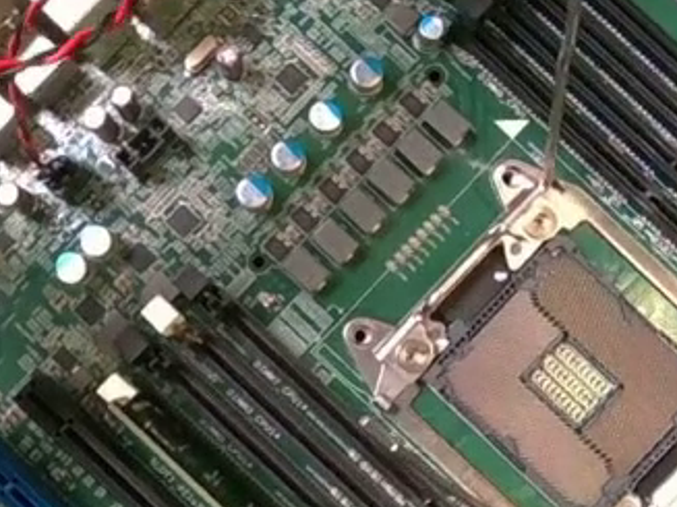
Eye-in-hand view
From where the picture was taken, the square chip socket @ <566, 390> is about 8.3 inches away.
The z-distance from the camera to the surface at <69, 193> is 8.1 inches.
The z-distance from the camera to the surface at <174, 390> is 8.1 inches.
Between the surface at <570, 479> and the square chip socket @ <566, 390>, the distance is 0.9 inches.
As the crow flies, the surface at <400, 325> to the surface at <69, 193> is 3.5 inches.
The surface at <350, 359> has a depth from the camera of 8.2 inches.
